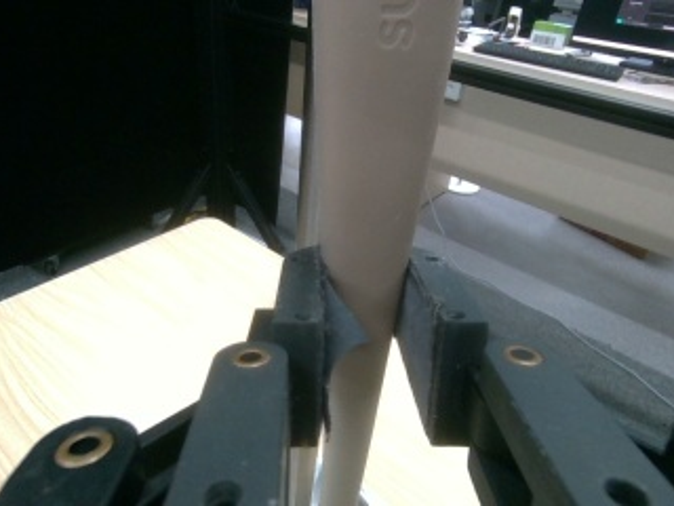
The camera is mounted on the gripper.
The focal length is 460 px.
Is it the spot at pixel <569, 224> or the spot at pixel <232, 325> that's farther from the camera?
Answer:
I think the spot at pixel <569, 224>.
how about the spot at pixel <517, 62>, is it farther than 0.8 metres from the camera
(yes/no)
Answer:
Yes
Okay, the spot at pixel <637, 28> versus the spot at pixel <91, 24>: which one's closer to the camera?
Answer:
The spot at pixel <91, 24> is the nearer one.
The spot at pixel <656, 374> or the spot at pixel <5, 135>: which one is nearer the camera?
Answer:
It looks like the spot at pixel <5, 135> is nearer.
